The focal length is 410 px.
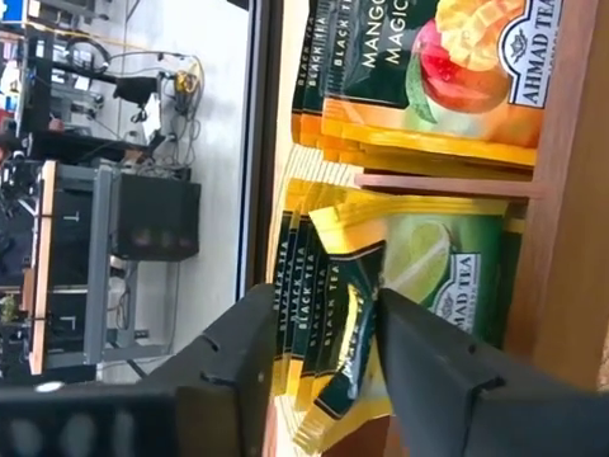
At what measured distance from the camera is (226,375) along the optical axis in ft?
0.201

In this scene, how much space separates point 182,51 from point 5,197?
4.930 ft

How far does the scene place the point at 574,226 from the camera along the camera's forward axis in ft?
0.360

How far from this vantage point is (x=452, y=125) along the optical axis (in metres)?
0.123

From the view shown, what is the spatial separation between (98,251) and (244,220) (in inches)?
91.57

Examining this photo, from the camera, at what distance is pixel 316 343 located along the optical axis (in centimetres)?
12.4

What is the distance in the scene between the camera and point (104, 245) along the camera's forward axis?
2.331m

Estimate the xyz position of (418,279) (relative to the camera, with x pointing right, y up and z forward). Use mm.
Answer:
(31, -14, 115)

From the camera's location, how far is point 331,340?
0.121m

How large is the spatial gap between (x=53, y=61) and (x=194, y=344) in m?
3.006

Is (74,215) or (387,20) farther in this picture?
(74,215)

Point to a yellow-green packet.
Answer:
[355,325]

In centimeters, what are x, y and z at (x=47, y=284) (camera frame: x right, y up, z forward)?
(-144.4, -31.7, 224.4)

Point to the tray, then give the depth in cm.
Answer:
(574,189), 10.6 cm

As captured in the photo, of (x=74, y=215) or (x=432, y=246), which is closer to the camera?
(x=432, y=246)

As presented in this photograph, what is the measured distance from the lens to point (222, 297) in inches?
84.99

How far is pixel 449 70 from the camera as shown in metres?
0.120

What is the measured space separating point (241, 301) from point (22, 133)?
2877 millimetres

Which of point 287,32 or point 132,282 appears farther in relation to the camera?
point 132,282
